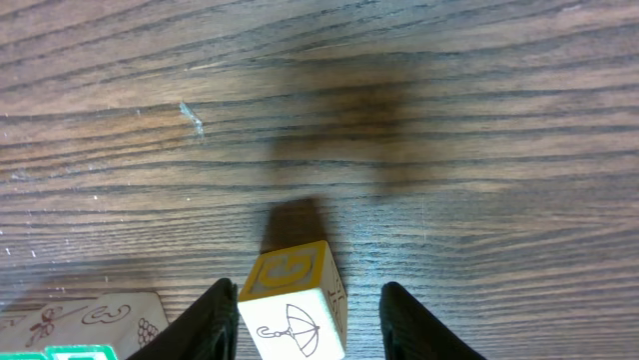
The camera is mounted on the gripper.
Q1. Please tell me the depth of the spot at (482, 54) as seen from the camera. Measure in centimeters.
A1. Around 10.1 cm.

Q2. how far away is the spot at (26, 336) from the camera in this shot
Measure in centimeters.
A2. Around 13.5 cm.

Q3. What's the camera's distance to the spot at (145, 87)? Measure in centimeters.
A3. Around 11.6 cm.

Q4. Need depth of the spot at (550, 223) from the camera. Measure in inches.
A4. Around 4.6 in.

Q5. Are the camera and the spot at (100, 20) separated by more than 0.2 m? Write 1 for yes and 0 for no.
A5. 0

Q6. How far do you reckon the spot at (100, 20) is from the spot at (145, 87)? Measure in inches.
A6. Around 1.0 in.

